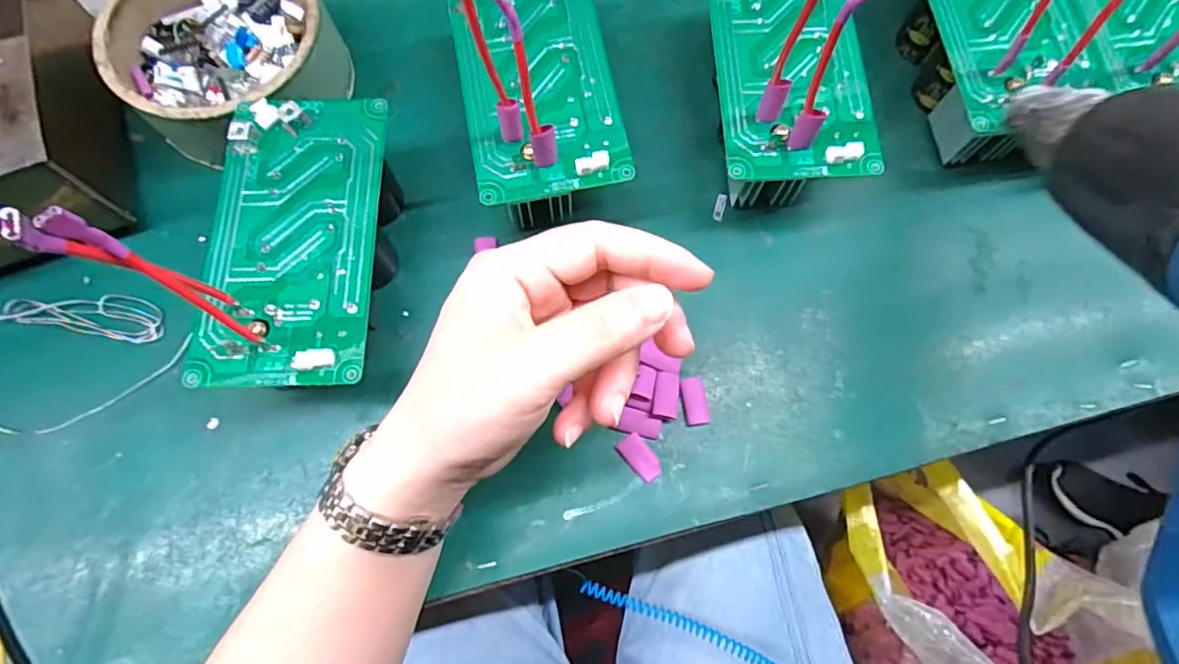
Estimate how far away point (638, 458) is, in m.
0.301
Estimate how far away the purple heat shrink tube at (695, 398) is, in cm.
31.2
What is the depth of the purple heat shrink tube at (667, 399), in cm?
30.9
